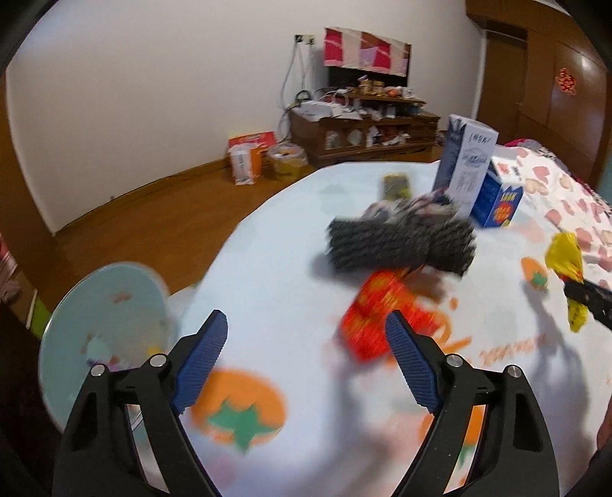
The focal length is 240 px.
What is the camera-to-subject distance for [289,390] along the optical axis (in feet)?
0.43

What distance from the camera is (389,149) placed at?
6.059ft

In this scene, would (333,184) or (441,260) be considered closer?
(441,260)

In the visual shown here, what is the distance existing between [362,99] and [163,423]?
2.00m

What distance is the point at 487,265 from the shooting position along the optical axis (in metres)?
0.21

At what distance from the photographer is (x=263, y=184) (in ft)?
5.15

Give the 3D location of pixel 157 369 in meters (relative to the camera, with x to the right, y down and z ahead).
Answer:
(-0.051, 0.041, 0.062)

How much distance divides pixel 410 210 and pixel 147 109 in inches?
73.55

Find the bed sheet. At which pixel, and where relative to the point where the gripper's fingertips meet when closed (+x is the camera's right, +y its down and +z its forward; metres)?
[287,268], offset (-0.016, -0.020, 0.077)

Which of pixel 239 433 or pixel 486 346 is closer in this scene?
pixel 239 433

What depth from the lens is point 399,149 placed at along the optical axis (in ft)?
6.28

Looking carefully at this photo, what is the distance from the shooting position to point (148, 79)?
103.0 centimetres

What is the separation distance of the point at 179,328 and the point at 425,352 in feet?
0.56

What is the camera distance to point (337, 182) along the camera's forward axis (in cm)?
31.0

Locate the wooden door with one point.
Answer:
[585, 77]

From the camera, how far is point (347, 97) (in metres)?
1.48

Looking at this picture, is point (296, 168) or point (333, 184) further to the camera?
point (296, 168)

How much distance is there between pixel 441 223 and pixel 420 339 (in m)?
0.12

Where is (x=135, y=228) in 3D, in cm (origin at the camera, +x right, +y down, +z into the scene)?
(-116.0, -15.7, 129.3)
